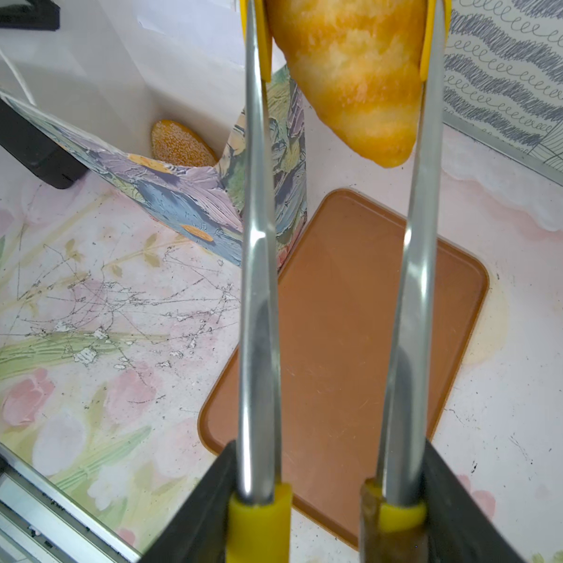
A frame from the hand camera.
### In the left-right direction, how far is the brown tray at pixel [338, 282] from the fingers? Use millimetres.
Roughly 18 millimetres to the right for the brown tray at pixel [338, 282].

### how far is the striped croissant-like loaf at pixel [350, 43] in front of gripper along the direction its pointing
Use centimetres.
5 centimetres forward.

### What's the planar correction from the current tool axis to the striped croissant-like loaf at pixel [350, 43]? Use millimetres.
The sideways and vertical offset from the gripper's axis to the striped croissant-like loaf at pixel [350, 43] is 7 millimetres to the right and 104 millimetres up.

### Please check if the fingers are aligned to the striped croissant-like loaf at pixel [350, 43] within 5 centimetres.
No.

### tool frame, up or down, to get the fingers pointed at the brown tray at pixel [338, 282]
For pointing at the brown tray at pixel [338, 282], the required vertical shift in the gripper's own frame is down.

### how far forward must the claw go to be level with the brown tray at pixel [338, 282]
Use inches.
13 inches along the approach axis.

